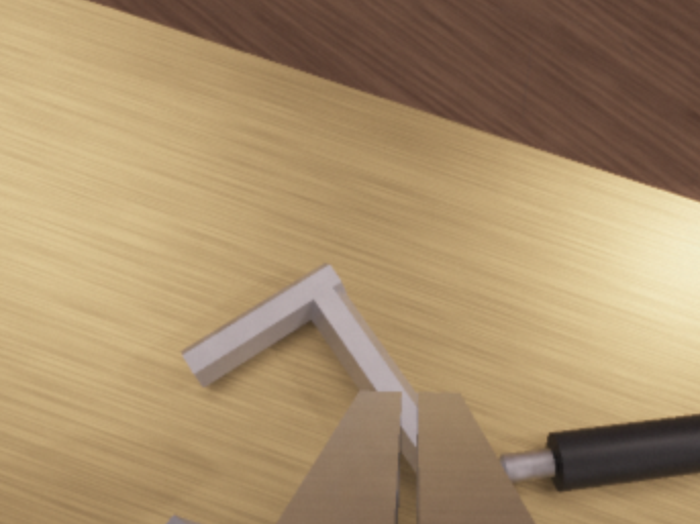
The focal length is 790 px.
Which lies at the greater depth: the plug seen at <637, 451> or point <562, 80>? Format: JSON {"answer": "point <562, 80>"}
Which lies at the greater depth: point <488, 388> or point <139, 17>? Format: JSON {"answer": "point <139, 17>"}
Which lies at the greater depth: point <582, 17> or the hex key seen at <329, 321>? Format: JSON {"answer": "point <582, 17>"}
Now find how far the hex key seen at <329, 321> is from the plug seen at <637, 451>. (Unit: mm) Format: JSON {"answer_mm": 65}
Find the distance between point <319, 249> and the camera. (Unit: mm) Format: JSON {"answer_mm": 174}
